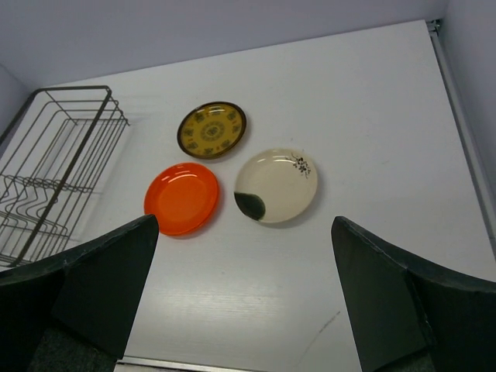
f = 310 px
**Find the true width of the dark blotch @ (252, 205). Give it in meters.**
Approx. 0.061 m.

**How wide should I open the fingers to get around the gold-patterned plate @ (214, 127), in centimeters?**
Approx. 14.9 cm.

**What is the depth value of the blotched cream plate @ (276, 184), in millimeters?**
Approx. 563 mm.

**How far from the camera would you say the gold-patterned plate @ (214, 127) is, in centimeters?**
Approx. 66.5 cm.

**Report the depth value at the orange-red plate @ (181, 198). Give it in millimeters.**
Approx. 598 mm.

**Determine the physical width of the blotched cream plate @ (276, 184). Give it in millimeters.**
Approx. 152 mm.

